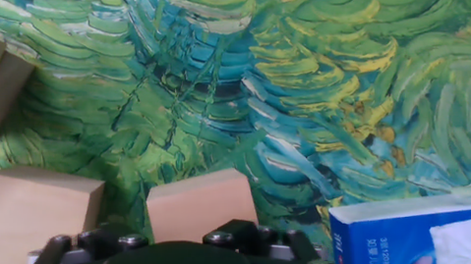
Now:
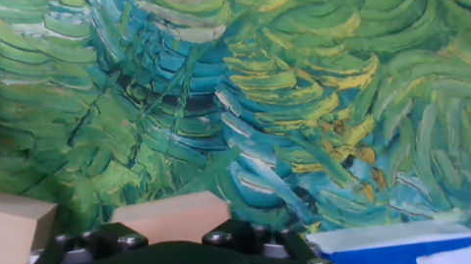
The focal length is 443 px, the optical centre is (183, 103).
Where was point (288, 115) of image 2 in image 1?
[311, 98]
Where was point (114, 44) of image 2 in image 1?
[150, 38]
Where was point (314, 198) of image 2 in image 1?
[336, 175]
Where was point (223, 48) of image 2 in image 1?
[249, 38]
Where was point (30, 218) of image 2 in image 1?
[84, 192]
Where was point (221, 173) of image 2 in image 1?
[249, 153]
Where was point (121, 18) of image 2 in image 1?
[155, 14]
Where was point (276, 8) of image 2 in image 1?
out of view
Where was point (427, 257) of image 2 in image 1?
[440, 227]
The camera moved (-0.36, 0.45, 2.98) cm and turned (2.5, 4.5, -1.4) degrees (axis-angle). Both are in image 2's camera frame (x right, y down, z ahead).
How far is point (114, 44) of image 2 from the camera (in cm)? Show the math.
In image 1: (150, 38)
Lens distortion: small
Corrected for the turn = (150, 38) rotated by (-2.5, -4.5, 1.4) degrees = (116, 56)
Disparity in y = 56 - 44 = 12 px
Pixels from centre = 56 - 103 = -47 px
Depth = (focal length × move down - pixels from centre × move ahead) / disparity = (443 × 0.45 - (-47) × 2.98) / 12 = (199.35 - (-140.06)) / 12 = 339.41 / 12 = 28.3 cm
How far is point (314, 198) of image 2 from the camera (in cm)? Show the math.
In image 1: (336, 175)
Lens distortion: small
Corrected for the turn = (336, 175) rotated by (-2.5, -4.5, 1.4) degrees = (297, 196)
Disparity in x = 297 - 314 = -17 px
Pixels from centre = 297 - 183 = 114 px
Depth = (focal length × move right - pixels from centre × move ahead) / disparity = (443 × (-0.36) - 114 × 2.98) / (-17) = (-159.48 - 339.72) / (-17) = -499.2 / (-17) = 29.4 cm
